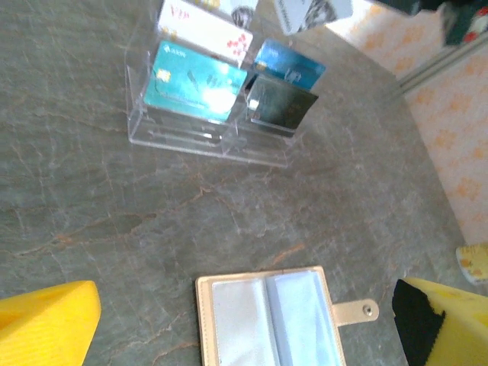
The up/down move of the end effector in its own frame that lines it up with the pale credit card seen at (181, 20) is 0.086 meters up.
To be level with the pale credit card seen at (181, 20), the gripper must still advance 0.204 meters.
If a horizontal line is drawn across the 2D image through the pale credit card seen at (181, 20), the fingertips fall below it.
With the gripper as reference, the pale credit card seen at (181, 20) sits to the left.
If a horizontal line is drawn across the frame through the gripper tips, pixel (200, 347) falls below it.
